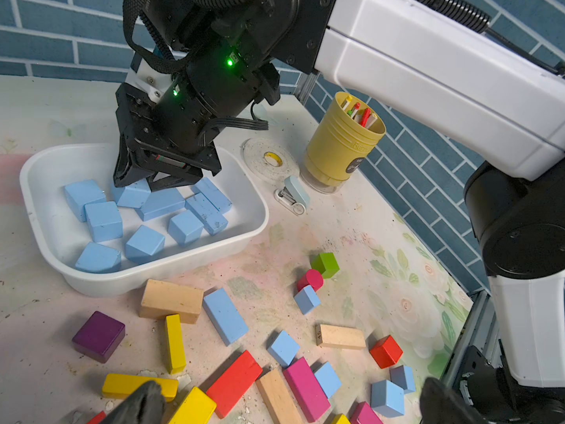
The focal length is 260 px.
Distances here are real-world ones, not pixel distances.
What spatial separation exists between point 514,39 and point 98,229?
0.748 m

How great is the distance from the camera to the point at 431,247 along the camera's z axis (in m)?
0.705

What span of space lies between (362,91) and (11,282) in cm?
35.0

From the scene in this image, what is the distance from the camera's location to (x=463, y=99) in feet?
0.560

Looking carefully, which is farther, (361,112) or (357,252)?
(361,112)

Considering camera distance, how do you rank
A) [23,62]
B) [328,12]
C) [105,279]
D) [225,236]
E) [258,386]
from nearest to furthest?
[328,12]
[105,279]
[258,386]
[225,236]
[23,62]

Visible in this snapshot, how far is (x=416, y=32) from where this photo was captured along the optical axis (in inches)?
6.22

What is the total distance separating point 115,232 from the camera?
0.312m

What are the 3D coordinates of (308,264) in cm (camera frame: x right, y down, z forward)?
(4.4, 8.4, 43.2)

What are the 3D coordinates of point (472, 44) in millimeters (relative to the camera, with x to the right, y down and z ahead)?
(111, -90, 157)

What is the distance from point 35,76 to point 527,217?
65.4 cm

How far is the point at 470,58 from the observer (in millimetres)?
159

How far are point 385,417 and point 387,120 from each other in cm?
63.0

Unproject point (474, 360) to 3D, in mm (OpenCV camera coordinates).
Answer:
(353, 254, 454)

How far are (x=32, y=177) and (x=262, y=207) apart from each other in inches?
9.51

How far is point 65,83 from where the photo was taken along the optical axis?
1.450ft

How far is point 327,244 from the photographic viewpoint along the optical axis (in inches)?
18.96

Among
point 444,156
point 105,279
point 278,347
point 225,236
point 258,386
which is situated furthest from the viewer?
point 444,156

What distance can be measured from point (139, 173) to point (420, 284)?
0.539 metres

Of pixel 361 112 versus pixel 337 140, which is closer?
pixel 337 140

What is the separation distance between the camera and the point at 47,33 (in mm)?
419

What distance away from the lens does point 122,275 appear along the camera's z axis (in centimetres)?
24.6

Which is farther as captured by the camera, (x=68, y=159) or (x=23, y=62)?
(x=23, y=62)
